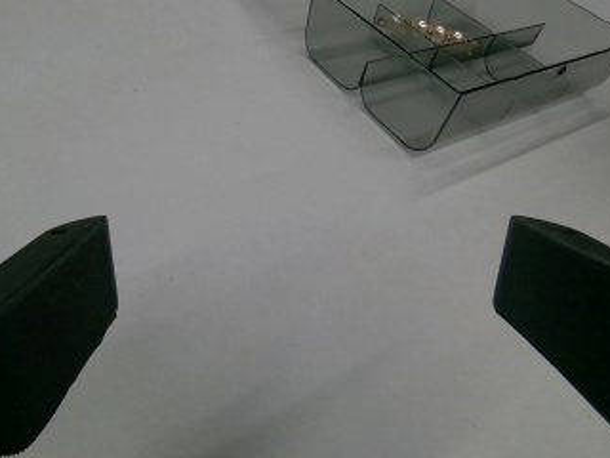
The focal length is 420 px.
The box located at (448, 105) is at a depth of 8.4 inches.
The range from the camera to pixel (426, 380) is 6.3 inches.
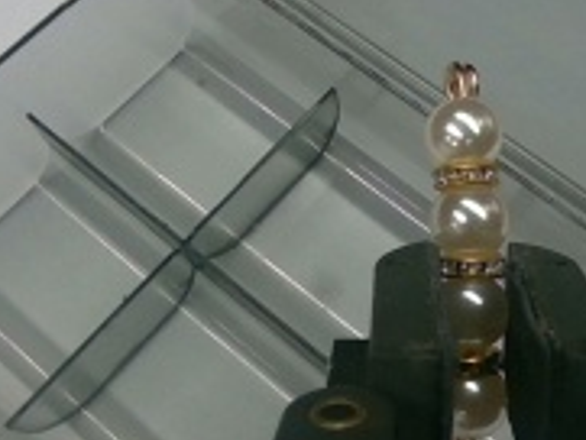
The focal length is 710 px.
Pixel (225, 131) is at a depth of 8.9 inches.
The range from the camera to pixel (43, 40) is 7.7 inches.
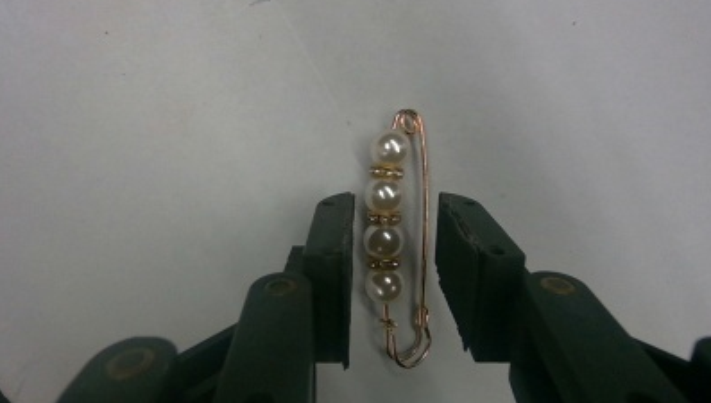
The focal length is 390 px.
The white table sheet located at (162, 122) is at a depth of 4.4 inches.
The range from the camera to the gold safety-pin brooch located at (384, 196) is 3.8 inches.
